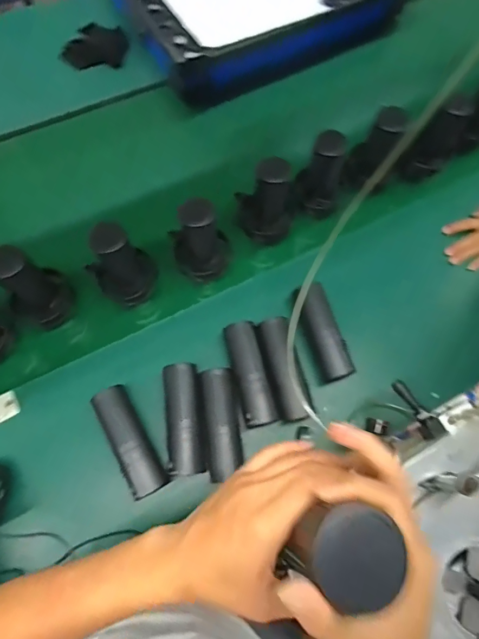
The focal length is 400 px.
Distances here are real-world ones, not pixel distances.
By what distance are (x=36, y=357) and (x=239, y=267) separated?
0.41 m

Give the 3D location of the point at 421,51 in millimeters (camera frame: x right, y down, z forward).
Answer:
(450, -663, 994)

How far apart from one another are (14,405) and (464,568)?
0.67 metres

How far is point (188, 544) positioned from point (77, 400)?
0.45 meters

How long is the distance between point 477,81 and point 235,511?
0.95 meters

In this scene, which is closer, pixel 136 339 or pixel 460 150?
pixel 136 339

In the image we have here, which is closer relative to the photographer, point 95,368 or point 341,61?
point 95,368

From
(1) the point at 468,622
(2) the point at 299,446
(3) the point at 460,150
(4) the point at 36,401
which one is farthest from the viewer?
(3) the point at 460,150

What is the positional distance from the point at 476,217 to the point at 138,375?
702mm

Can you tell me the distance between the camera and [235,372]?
2.057 feet

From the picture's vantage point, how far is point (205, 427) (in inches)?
23.56

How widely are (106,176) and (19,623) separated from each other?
0.80m

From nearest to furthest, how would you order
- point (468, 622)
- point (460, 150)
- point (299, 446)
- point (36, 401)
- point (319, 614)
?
point (319, 614)
point (299, 446)
point (468, 622)
point (36, 401)
point (460, 150)

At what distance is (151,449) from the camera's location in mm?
589

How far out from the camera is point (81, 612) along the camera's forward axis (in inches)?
11.27

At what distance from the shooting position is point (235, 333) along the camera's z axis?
2.110ft

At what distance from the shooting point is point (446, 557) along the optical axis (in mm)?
460

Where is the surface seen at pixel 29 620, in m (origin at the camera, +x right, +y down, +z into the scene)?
(-0.152, 0.217, 0.290)

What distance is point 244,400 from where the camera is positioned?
0.61 m

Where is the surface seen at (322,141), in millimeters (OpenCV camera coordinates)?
(135, -290, 656)

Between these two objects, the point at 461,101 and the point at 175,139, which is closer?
the point at 461,101

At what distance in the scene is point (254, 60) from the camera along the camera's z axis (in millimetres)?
850

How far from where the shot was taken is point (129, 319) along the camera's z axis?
0.75 m
